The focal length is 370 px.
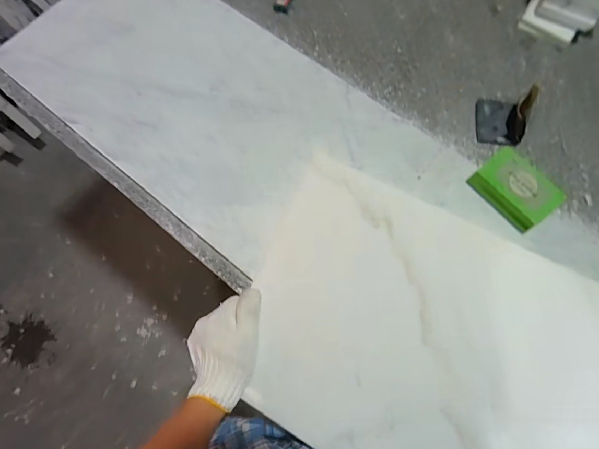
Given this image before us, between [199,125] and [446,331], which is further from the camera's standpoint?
[199,125]

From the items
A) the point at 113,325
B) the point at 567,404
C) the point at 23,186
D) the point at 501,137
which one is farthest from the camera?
the point at 23,186

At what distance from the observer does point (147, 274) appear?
122.4 cm

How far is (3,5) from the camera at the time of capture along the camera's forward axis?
3.847 ft

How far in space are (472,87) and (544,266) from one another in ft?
1.01

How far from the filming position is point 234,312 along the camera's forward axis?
16.49 inches

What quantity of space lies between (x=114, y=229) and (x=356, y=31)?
3.389 ft

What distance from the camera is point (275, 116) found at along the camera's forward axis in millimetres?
506

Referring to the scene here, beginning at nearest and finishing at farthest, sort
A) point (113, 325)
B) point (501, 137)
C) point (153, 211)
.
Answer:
point (153, 211), point (501, 137), point (113, 325)

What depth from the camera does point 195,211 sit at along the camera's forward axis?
1.519 feet

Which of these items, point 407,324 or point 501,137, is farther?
point 501,137

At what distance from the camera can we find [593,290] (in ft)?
1.19

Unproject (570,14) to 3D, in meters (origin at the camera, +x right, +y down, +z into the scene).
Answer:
(0.399, -0.311, 0.572)

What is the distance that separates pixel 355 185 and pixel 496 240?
0.15 meters

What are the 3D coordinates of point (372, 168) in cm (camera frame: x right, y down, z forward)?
(9.5, -7.4, 49.5)

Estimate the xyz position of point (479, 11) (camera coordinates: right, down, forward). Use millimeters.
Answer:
(287, -342, 609)

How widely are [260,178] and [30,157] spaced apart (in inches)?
52.97

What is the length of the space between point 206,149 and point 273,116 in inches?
4.07

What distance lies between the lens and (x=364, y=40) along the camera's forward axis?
0.58m

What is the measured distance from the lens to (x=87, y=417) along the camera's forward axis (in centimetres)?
109.1

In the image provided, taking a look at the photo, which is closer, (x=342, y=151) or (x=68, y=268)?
(x=342, y=151)

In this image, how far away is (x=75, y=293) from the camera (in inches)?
46.96

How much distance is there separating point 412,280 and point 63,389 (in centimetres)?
122.2
